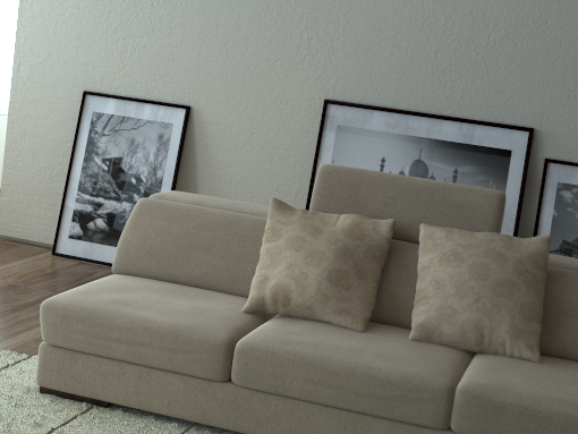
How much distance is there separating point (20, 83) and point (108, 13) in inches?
28.9

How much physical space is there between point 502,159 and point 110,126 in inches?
92.1

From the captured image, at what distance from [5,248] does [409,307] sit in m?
3.13

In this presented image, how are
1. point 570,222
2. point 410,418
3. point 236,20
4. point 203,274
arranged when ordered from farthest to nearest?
point 236,20 → point 570,222 → point 203,274 → point 410,418

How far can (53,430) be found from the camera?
3.57 meters

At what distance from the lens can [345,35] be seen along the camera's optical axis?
558 centimetres

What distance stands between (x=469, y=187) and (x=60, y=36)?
3164 millimetres

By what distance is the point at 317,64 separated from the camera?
222 inches

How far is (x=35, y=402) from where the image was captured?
12.5 feet

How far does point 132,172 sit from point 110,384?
2416 millimetres

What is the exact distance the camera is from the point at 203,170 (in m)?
5.96

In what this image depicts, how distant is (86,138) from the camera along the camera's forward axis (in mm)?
6106

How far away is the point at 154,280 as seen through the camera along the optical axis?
13.9 feet

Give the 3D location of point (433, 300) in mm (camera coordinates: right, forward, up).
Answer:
(540, 3760, -312)

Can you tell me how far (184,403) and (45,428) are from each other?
18.6 inches

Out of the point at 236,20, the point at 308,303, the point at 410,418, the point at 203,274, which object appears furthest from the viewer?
the point at 236,20

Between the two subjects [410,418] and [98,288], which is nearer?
[410,418]

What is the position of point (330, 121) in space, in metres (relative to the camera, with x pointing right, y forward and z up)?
(0.23, 5.63, 0.54)

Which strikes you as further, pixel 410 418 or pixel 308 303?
pixel 308 303

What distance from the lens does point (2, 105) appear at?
7.94m

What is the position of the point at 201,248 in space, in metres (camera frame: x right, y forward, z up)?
(-0.36, 4.20, -0.13)

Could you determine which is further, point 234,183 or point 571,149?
point 234,183

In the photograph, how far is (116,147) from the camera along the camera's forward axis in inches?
238
